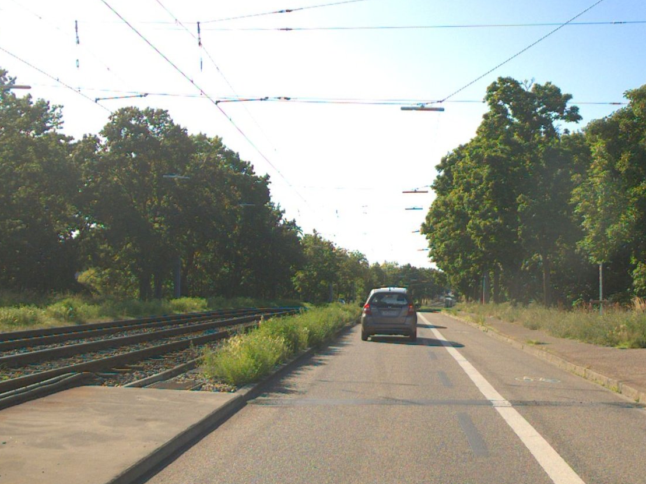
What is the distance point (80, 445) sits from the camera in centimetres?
816

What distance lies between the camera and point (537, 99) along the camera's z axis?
4107cm

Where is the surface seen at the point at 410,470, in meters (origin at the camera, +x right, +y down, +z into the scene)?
(0.73, 1.82, 7.75)

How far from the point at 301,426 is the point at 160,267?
200ft

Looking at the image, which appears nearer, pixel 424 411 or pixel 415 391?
pixel 424 411

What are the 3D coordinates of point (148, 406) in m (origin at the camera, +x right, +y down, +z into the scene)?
(-1.95, 1.77, 10.78)

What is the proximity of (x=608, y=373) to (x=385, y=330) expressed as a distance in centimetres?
1141

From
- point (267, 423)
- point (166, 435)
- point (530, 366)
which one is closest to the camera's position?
point (166, 435)

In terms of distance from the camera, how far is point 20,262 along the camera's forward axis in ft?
200

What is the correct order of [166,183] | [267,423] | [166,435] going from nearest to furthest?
[166,435] → [267,423] → [166,183]

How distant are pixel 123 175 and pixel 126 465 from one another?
61282 mm

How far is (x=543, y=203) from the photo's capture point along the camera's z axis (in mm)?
42683

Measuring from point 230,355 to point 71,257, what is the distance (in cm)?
5694

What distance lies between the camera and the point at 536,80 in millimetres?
41627

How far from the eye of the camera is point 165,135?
69065 mm

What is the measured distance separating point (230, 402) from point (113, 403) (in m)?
1.36

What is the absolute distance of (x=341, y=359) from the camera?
19898mm

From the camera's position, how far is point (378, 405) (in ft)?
39.5

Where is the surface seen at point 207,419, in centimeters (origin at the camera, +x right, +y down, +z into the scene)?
(-120, 178, 999)

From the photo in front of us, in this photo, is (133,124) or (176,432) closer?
(176,432)

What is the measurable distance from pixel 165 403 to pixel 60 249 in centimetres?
5654

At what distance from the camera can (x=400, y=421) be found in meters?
10.6
